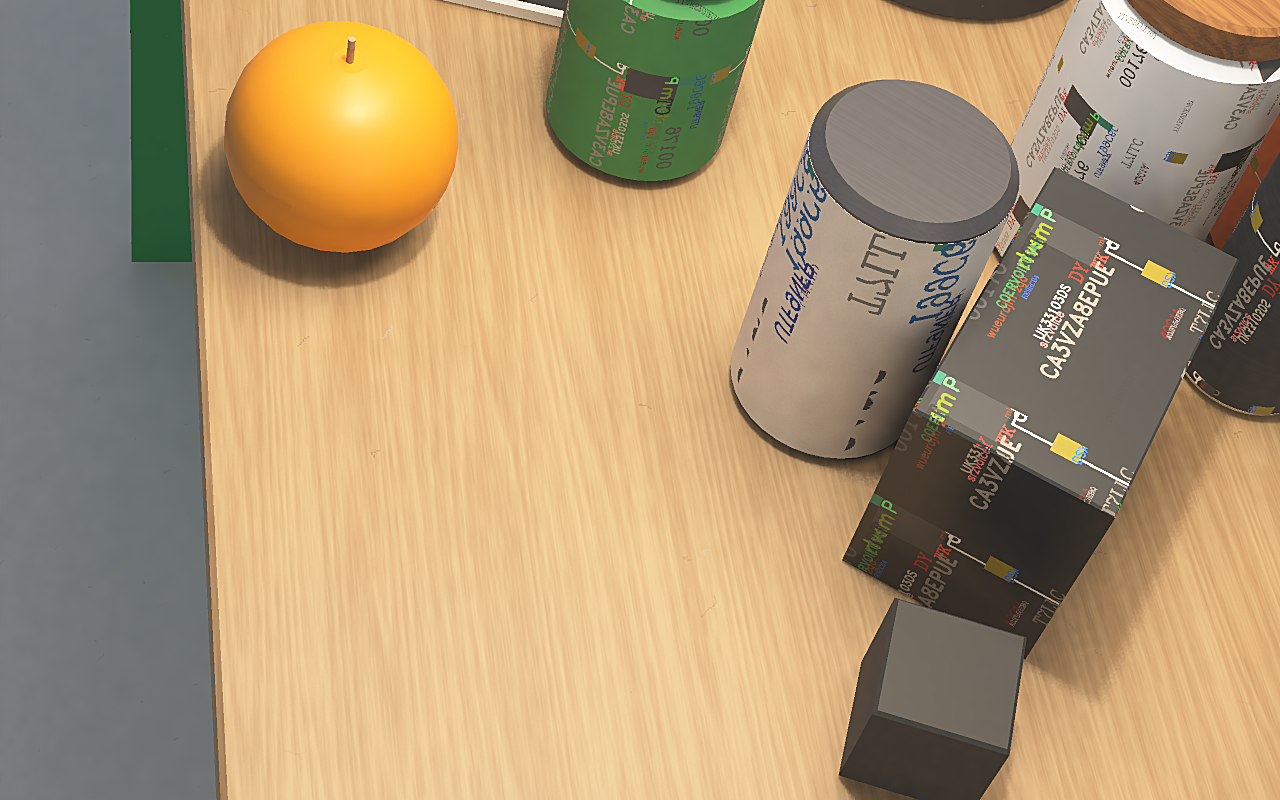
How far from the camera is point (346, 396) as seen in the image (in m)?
0.733

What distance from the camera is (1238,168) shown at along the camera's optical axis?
758mm

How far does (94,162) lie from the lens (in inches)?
75.19

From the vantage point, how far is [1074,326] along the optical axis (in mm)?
693

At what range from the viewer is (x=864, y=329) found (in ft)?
2.272

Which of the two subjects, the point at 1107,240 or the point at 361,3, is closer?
the point at 1107,240

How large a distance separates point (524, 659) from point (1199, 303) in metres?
0.241

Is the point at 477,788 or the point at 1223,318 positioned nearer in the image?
the point at 477,788

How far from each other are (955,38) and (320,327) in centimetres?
29.7

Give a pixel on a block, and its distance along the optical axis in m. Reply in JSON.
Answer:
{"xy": [933, 705], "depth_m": 0.654}

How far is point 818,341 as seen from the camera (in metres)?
0.704

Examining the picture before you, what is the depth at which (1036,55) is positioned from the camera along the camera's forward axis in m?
0.891

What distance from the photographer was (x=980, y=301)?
0.692m

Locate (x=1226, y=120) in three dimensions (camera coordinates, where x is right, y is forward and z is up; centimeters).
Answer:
(19.1, 72.7, 9.1)

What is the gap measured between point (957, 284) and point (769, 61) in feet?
0.684

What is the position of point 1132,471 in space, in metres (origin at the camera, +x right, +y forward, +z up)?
(0.146, 0.663, -0.021)

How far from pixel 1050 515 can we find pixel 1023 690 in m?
0.075

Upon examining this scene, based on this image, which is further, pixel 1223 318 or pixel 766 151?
pixel 766 151
